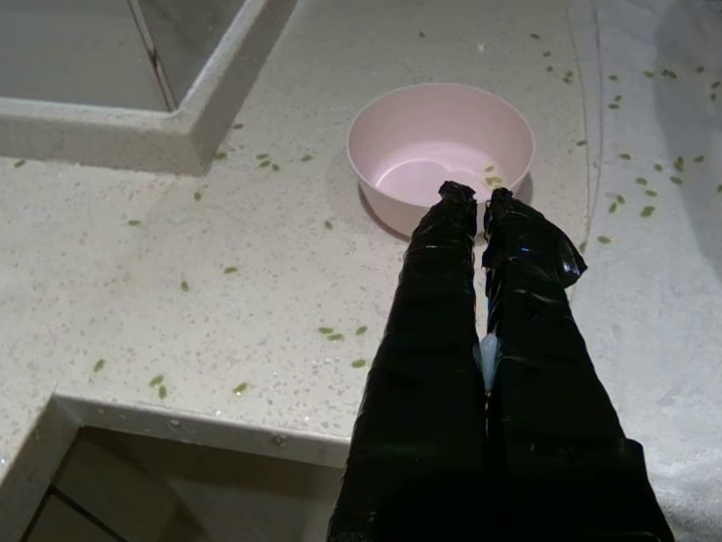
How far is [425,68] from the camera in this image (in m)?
0.443

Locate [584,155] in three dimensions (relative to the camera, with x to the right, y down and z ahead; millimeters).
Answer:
(143, -74, 385)

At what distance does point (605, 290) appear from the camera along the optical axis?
0.323 metres

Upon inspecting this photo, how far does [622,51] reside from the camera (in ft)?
1.465

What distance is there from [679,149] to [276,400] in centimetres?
29.3

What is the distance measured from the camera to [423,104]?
375mm

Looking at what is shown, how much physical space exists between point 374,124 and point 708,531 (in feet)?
0.877

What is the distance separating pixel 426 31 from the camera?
0.473 metres

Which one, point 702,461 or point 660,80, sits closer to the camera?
point 702,461

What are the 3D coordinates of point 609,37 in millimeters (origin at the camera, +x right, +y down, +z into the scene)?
(190, -177, 458)

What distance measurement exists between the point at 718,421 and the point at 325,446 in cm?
18.0

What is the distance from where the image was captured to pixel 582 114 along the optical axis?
0.408 metres

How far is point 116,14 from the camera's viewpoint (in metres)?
0.299

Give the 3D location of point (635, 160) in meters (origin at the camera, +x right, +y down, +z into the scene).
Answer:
(0.174, -0.069, 0.379)

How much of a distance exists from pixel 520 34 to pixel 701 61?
0.133 meters

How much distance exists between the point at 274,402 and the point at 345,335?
0.046m

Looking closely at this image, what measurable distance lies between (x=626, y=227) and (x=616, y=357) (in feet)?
0.294

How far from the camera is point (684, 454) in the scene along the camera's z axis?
0.868ft

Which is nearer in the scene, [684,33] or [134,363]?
[134,363]

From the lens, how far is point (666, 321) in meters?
0.309
